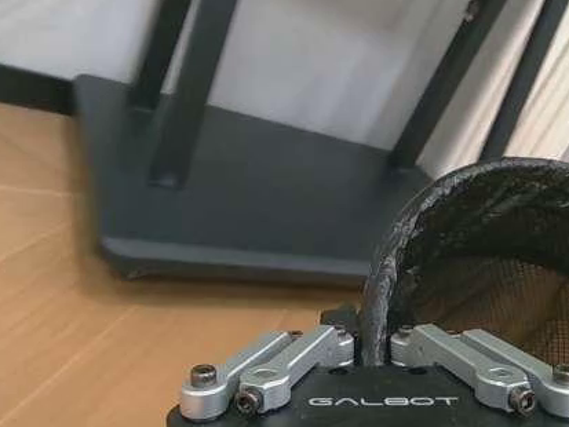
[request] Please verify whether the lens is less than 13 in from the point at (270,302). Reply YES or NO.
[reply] NO
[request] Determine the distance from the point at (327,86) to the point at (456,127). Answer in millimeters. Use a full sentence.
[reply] Measured in 3D, the distance from the point at (327,86) to the point at (456,127) is 278 mm.
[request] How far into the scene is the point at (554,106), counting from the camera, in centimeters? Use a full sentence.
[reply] The point at (554,106) lies at roughly 113.9 cm from the camera.
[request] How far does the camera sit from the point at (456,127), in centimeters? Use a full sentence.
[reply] In camera coordinates, the point at (456,127) has a depth of 108.2 cm.
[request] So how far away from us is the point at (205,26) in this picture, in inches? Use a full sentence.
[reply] The point at (205,26) has a depth from the camera of 24.2 in.
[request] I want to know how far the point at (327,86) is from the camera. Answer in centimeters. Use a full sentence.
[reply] The point at (327,86) is at a depth of 107.6 cm.
